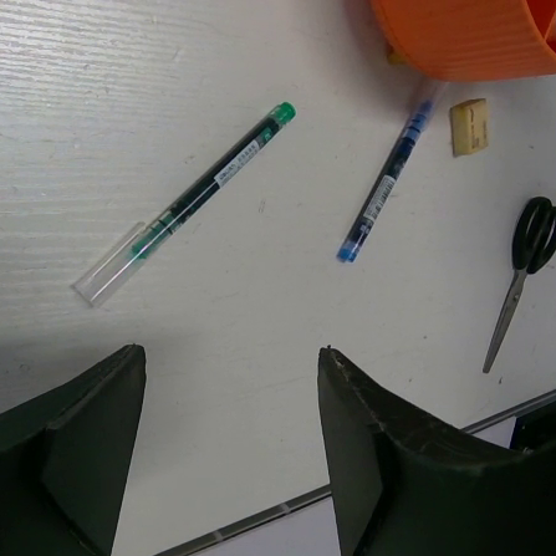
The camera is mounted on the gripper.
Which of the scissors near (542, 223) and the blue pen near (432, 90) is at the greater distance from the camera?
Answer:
The scissors
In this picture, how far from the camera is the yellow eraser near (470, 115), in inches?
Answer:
12.6 in
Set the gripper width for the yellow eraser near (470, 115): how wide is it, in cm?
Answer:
2.5 cm
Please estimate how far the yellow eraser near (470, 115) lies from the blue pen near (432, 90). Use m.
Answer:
0.033 m
